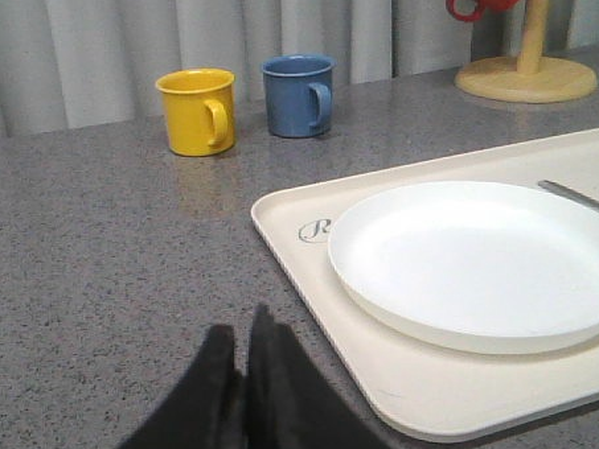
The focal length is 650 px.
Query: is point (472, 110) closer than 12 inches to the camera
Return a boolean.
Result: false
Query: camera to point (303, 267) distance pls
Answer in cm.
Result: approx. 43.8 centimeters
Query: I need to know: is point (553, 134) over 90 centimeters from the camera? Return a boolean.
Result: false
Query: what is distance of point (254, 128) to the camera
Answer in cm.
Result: approx. 69.4 centimeters
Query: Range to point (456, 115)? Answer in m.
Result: approx. 0.698 meters
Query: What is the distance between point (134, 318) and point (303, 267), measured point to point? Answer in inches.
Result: approx. 4.6 inches
